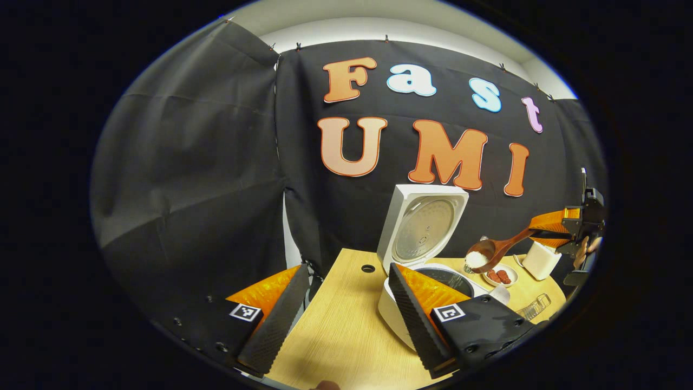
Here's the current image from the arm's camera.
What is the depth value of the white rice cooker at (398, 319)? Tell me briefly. Looking through the camera, the white rice cooker at (398, 319) is about 286 mm away.
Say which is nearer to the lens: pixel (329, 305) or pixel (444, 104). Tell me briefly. Looking at pixel (329, 305) and pixel (444, 104), the camera sits closer to pixel (329, 305).
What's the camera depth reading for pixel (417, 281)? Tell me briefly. The camera sees pixel (417, 281) at a depth of 106 mm.
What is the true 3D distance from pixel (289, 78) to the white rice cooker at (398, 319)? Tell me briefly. The white rice cooker at (398, 319) lies at a distance from pixel (289, 78) of about 1328 mm.
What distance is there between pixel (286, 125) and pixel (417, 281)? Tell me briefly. The real-world distance between pixel (286, 125) and pixel (417, 281) is approximately 994 mm.
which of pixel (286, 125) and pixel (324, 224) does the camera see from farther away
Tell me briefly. Depth comparison of pixel (286, 125) and pixel (324, 224): the farther is pixel (324, 224).
